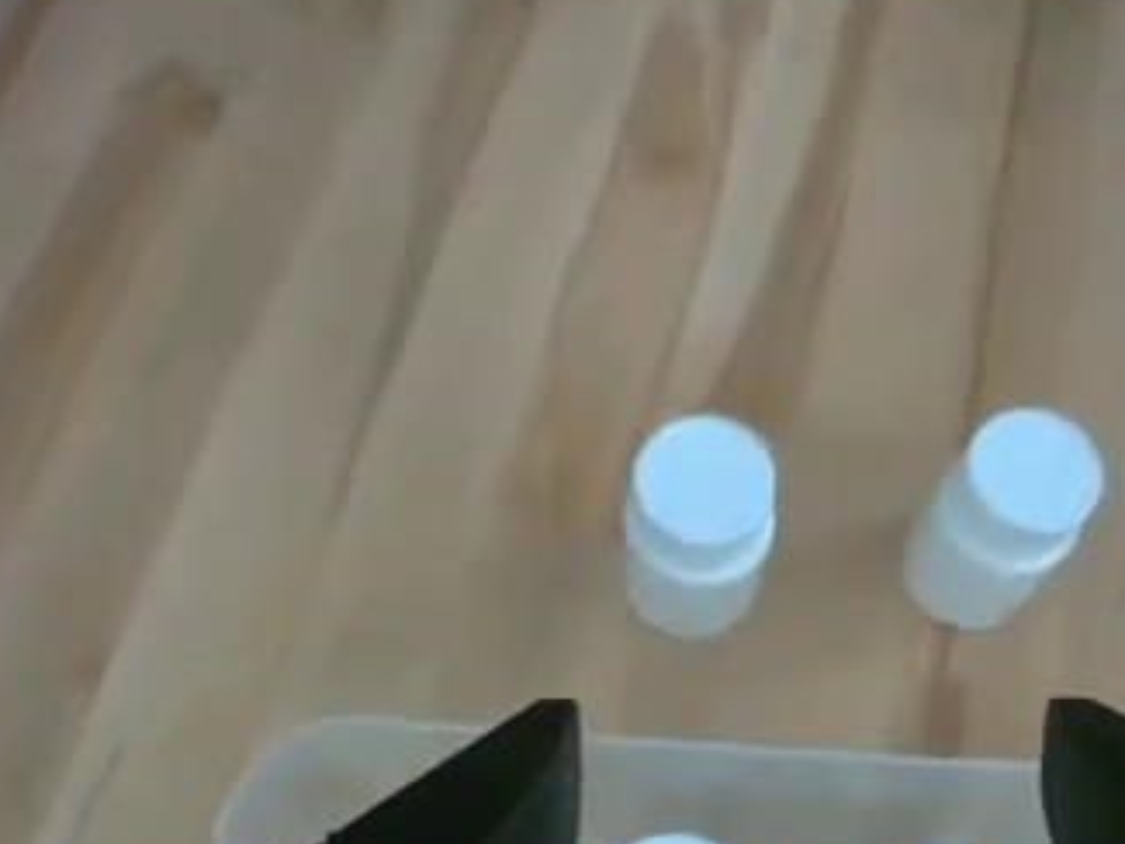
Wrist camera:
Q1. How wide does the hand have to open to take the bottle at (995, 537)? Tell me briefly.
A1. 1.4 inches or so.

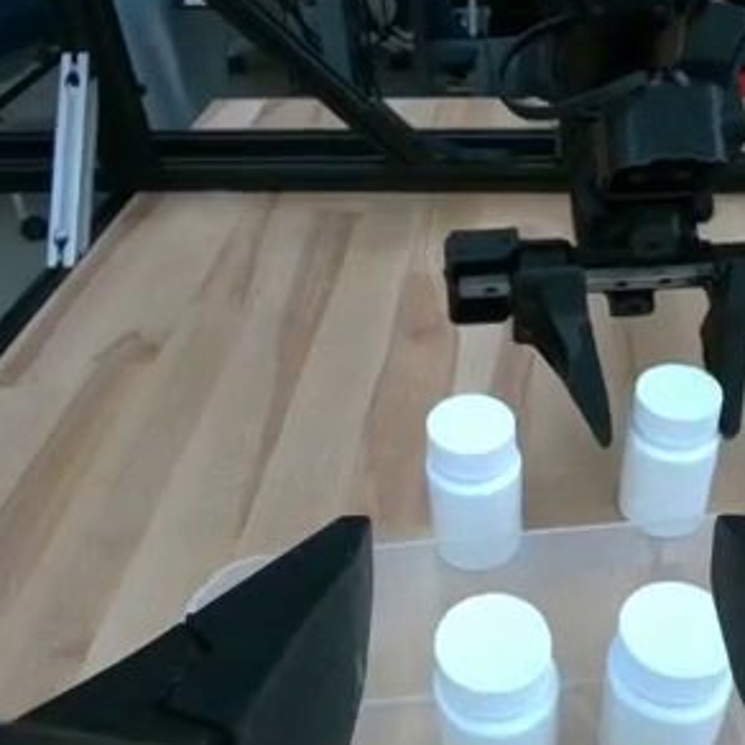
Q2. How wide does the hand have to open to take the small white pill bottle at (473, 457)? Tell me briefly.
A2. 1.5 inches or so.

